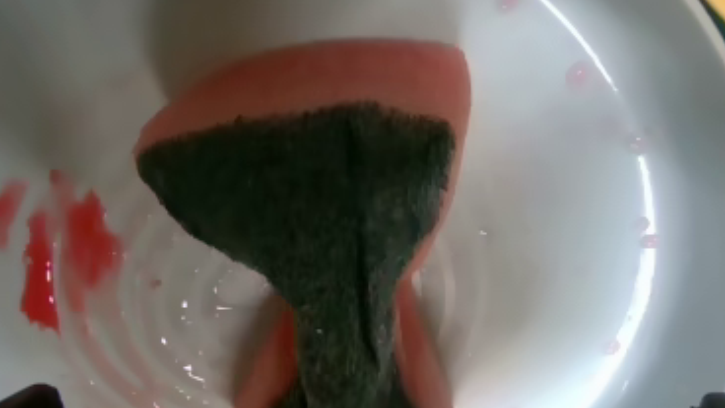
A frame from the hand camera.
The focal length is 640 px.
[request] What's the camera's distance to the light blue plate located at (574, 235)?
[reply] The camera is 133 mm from the light blue plate located at (574, 235).
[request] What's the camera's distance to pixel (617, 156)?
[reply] The camera is 124 mm from pixel (617, 156).
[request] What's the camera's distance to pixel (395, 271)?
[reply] The camera is 101 mm from pixel (395, 271).
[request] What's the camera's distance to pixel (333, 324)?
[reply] The camera is 101 mm from pixel (333, 324).
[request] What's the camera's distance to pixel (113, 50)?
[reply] The camera is 111 mm from pixel (113, 50).
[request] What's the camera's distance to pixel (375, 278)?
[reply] The camera is 99 mm from pixel (375, 278).
